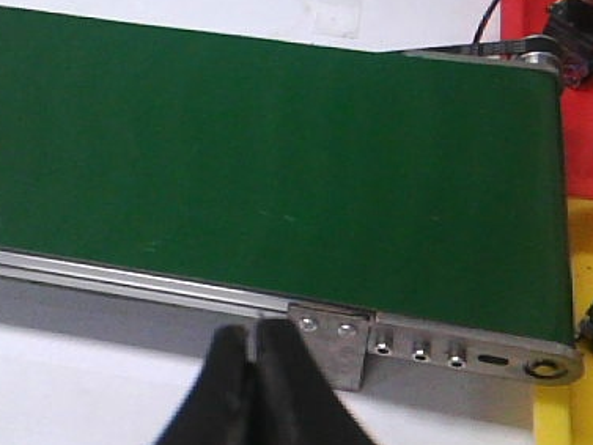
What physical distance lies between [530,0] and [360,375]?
0.304 m

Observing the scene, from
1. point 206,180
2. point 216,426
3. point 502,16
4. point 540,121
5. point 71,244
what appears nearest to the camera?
point 216,426

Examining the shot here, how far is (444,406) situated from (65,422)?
173 mm

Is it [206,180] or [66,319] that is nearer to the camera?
[206,180]

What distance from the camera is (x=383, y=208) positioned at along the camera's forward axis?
13.38 inches

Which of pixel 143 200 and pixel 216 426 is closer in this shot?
pixel 216 426

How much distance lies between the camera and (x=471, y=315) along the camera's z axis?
311 millimetres

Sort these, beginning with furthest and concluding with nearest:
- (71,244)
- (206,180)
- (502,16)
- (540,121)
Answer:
(502,16) > (540,121) > (206,180) > (71,244)

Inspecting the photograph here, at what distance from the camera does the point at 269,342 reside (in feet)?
0.358

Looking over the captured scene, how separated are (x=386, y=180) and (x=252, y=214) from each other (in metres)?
0.062

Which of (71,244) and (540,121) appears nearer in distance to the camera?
(71,244)

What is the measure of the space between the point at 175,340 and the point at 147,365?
18mm

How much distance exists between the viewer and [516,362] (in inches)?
12.29

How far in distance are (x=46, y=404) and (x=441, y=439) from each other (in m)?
0.180

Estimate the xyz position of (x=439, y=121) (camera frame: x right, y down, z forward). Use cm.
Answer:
(6.7, -4.8, 36.9)

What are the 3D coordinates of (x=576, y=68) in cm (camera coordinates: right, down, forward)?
(16.4, -9.1, 46.5)

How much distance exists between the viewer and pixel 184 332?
38.3cm

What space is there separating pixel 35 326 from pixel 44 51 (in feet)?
0.463

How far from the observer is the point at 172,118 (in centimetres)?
36.7

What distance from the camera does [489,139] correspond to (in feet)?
1.193

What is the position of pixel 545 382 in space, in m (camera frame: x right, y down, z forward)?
(0.098, 0.063, 0.319)

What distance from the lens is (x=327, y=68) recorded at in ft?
1.272

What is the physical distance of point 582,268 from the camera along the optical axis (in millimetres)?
406
